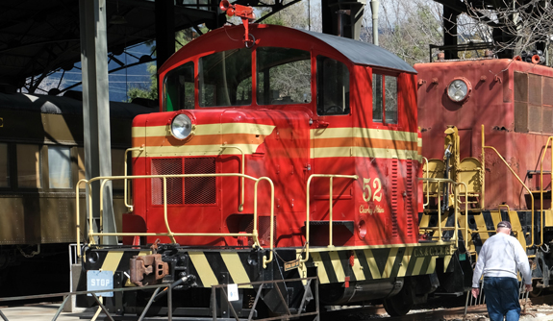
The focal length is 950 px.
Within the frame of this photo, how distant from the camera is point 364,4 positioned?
67.0 ft

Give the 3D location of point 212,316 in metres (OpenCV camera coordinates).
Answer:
(-0.68, 1.67, 10.16)

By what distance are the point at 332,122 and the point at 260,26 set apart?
139cm

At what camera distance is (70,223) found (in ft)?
56.7

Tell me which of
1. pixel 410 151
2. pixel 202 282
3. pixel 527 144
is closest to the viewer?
pixel 202 282

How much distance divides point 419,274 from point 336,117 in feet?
8.42

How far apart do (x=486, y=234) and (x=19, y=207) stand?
26.2 feet

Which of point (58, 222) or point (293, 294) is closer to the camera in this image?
point (293, 294)

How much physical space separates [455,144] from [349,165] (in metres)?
3.33

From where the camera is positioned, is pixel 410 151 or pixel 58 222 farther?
pixel 58 222

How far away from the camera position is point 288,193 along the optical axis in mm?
10862

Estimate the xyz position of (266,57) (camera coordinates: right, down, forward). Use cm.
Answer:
(-11, -118, 1086)

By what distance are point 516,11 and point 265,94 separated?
10.1 feet

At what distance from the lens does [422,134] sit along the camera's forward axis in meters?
14.6

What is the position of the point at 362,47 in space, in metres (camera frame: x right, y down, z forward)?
(1.03, -1.35, 11.32)

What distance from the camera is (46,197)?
55.6 ft

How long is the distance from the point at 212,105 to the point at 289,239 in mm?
1802

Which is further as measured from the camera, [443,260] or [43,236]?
[43,236]

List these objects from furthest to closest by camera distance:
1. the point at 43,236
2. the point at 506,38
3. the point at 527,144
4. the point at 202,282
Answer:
1. the point at 506,38
2. the point at 43,236
3. the point at 527,144
4. the point at 202,282

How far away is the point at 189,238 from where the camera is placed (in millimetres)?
10722

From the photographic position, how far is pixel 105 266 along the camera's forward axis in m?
10.7

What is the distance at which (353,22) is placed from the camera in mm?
19430

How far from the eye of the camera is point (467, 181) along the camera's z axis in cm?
1435
